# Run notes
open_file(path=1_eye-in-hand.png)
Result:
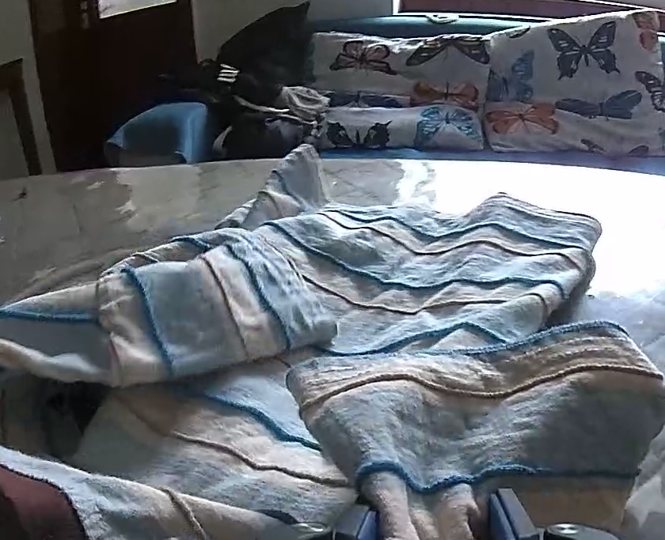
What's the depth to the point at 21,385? Close to 8.3 in.
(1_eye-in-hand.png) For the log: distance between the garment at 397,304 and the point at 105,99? About 108.3 in apart.
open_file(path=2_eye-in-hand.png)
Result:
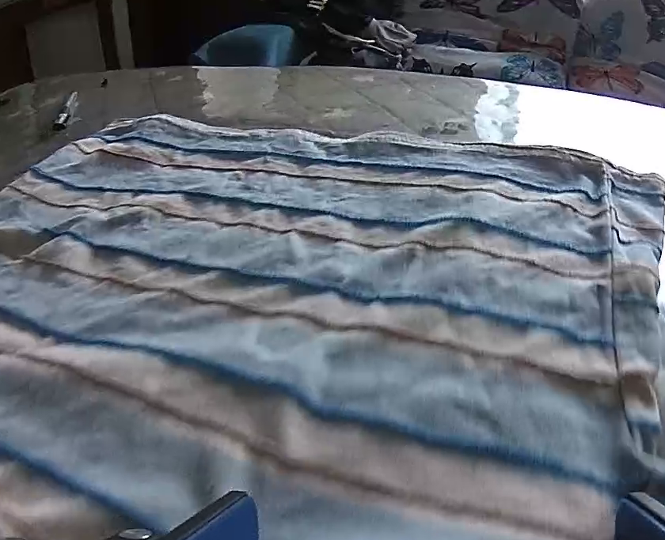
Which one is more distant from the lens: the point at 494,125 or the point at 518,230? The point at 494,125 is farther.
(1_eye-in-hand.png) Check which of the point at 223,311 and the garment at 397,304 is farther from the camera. The garment at 397,304, it's more distant.
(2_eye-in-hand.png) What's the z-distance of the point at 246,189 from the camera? Around 13.9 in.
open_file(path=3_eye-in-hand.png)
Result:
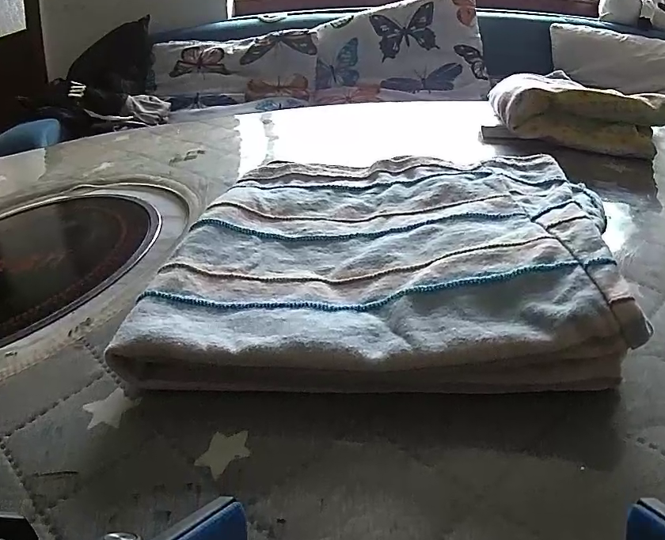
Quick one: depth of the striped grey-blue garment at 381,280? Somewhere near 9.8 in.
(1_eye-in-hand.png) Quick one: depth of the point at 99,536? The camera is 5.1 in from the point at 99,536.
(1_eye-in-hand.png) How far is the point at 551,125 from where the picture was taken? Close to 65.4 in.
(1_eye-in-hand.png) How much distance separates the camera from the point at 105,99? It's 104.0 in away.
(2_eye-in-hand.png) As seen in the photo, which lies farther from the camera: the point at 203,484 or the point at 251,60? The point at 251,60 is the farther one.
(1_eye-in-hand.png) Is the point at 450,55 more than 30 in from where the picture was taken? Yes.
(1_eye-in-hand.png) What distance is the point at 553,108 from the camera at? It's roughly 66.4 in from the lens.
